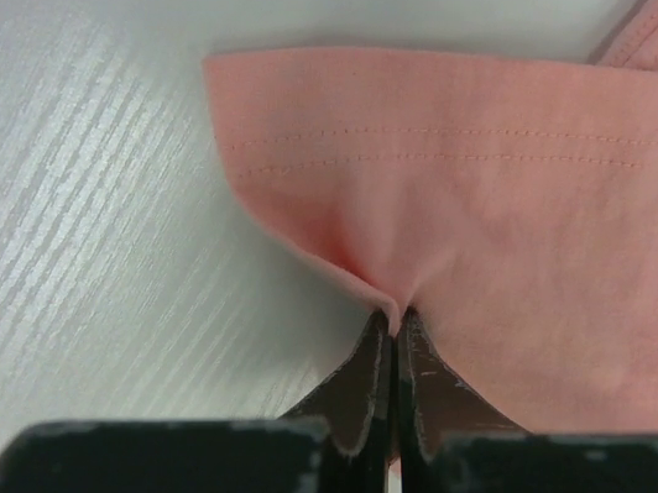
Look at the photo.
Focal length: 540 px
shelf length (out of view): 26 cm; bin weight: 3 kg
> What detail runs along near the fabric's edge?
Two rows of stitching
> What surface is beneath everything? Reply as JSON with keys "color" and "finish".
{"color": "light grey-white", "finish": "smooth, slightly shiny"}
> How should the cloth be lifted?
Pinch it firmly and lift slowly
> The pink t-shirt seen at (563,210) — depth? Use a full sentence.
Relative to the camera, the pink t-shirt seen at (563,210) sits at a depth of 14.3 centimetres.
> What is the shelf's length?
26 cm
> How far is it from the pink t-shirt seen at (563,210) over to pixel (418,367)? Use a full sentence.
The distance separating the pink t-shirt seen at (563,210) and pixel (418,367) is roughly 7.2 centimetres.
